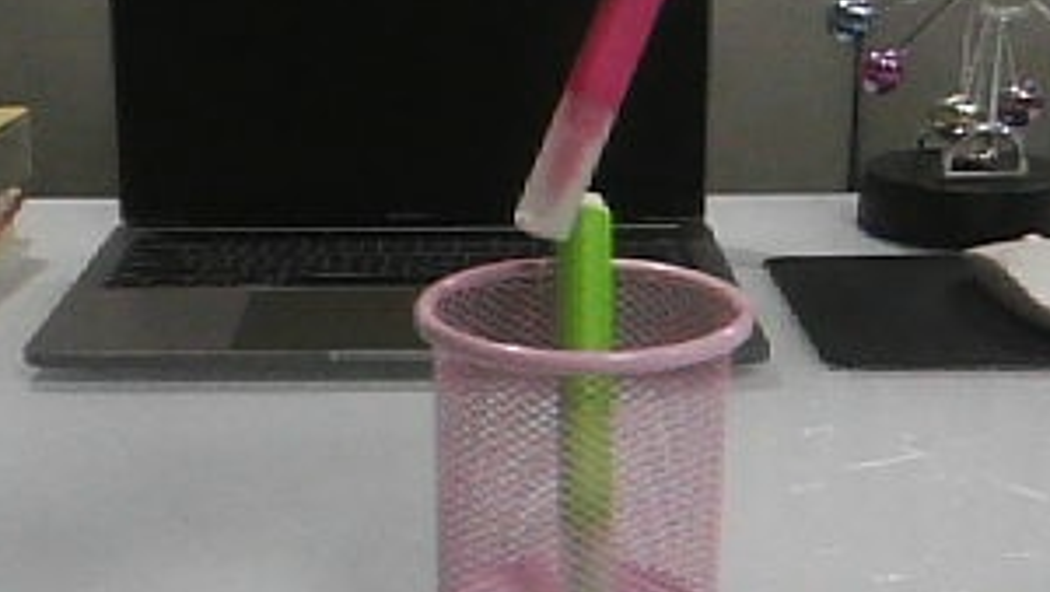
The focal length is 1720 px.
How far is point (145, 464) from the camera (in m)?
0.625
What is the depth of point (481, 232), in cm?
87.9
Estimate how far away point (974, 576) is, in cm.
53.5
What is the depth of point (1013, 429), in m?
0.651
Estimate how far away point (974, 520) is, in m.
0.573
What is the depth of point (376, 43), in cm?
86.7
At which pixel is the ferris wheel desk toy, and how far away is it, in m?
(932, 5), 1.123 m
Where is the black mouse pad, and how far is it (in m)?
(1009, 303), 0.738 m
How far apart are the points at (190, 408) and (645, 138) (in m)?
0.311
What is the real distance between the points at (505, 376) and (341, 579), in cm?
13.5
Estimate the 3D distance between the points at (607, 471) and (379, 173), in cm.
48.5
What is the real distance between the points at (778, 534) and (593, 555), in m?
0.139
